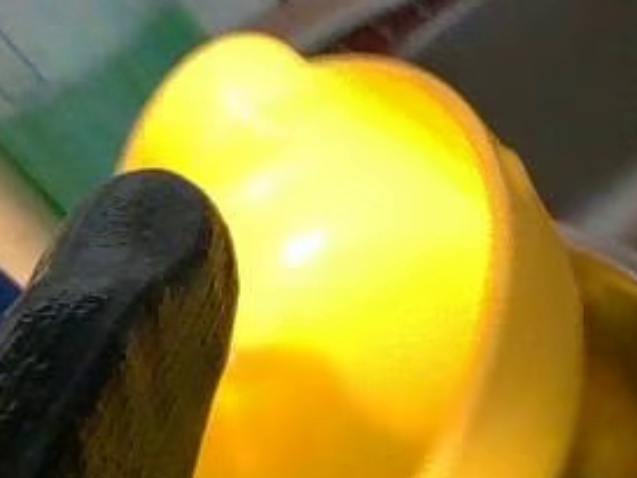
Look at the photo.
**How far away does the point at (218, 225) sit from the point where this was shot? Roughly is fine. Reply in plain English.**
It's roughly 10 cm from the lens.

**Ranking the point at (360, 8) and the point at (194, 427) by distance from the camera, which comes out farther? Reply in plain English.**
The point at (360, 8), it's more distant.

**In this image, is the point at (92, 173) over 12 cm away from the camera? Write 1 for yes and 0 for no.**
1

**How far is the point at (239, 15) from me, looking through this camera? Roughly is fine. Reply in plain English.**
Its depth is about 44 cm.

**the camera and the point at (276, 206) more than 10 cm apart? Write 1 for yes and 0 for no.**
1

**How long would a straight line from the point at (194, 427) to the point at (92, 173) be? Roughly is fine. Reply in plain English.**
Approximately 17 cm.

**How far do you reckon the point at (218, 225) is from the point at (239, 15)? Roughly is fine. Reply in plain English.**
Best guess: 36 cm.

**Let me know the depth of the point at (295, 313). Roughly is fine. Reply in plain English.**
Its depth is about 21 cm.

